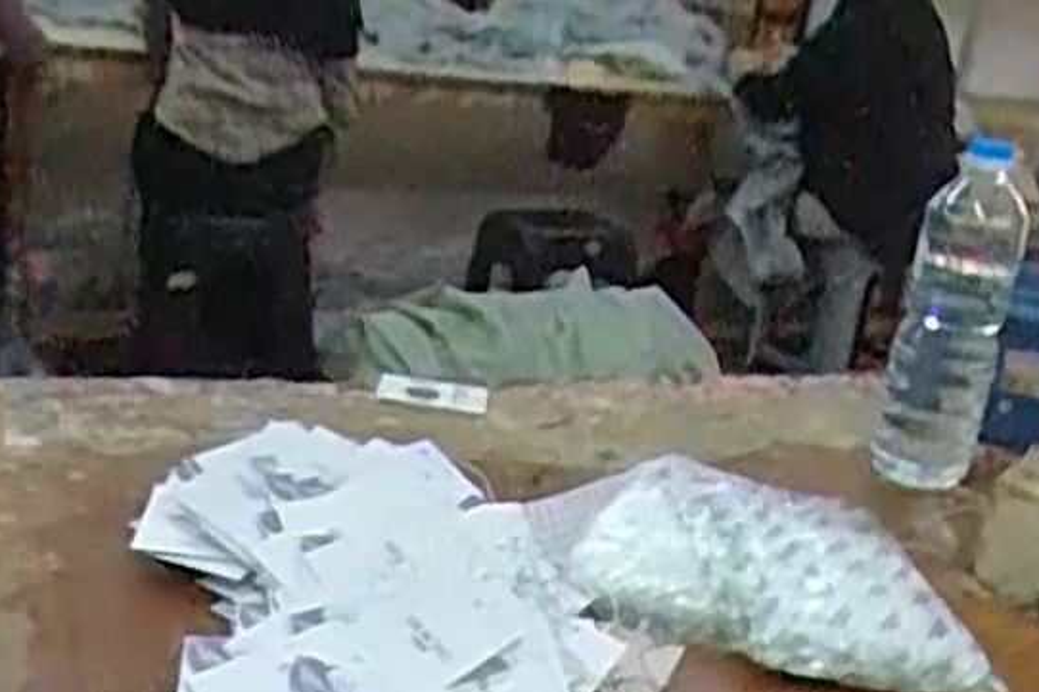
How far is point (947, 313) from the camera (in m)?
1.03
